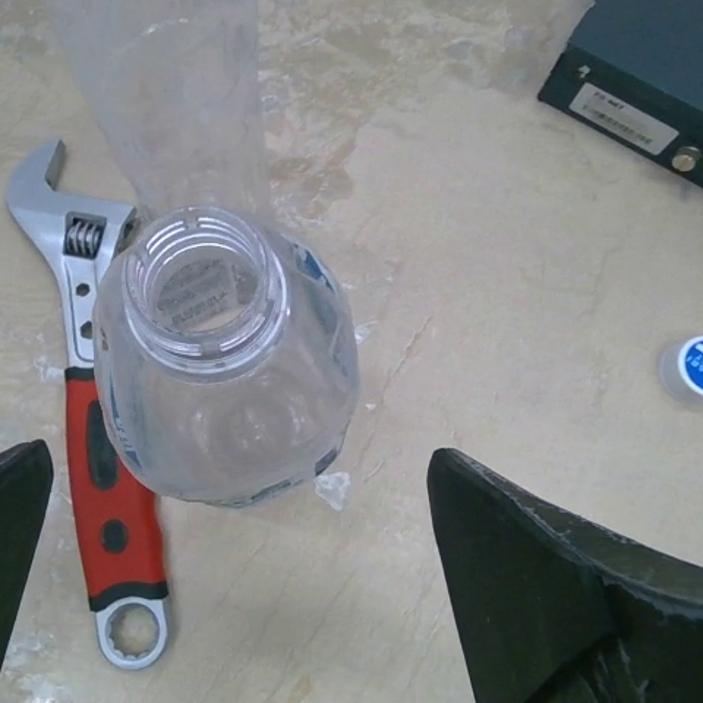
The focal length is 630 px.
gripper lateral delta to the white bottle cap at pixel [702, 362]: Right: 8.0 inches
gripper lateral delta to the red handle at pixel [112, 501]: Left: 2.4 inches
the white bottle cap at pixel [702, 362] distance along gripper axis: 4.1 inches
